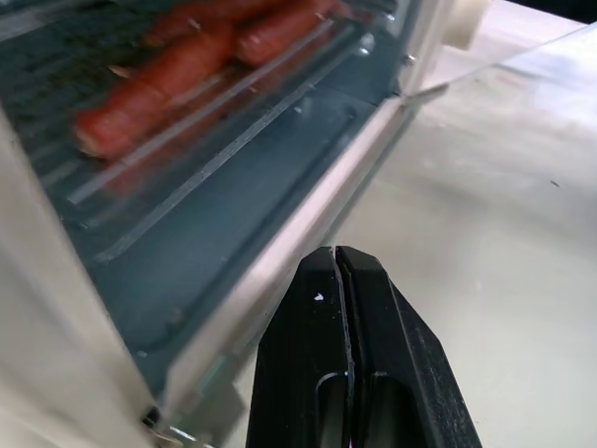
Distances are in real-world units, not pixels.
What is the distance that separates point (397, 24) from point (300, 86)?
91 millimetres

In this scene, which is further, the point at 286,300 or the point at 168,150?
the point at 168,150

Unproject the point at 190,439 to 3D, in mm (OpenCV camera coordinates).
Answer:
(-35, 70, 126)

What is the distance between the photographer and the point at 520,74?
380 millimetres

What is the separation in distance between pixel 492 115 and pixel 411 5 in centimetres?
14.3

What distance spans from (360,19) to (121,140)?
173 millimetres

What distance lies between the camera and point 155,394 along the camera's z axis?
0.391 feet

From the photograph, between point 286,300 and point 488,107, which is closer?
point 286,300

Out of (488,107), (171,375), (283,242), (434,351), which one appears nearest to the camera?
(434,351)

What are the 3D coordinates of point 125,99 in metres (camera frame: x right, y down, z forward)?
(-0.066, -0.048, 0.149)

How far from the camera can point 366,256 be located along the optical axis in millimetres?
87

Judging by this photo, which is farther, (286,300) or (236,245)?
(236,245)

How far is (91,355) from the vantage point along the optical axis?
0.273ft

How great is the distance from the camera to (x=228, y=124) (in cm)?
17.2

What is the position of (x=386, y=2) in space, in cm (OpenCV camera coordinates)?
(5.3, -13.4, 23.1)

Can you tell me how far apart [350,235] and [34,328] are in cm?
17.3

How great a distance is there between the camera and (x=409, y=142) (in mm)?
286

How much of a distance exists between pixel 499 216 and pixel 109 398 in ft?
0.787

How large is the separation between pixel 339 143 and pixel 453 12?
0.107 metres

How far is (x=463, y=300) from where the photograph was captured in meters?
0.206

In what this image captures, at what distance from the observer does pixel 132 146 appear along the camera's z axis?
15.0 cm

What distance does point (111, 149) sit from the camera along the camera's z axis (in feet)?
0.465

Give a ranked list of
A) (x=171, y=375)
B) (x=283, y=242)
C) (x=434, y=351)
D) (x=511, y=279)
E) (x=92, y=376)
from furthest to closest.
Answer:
(x=511, y=279), (x=283, y=242), (x=171, y=375), (x=92, y=376), (x=434, y=351)
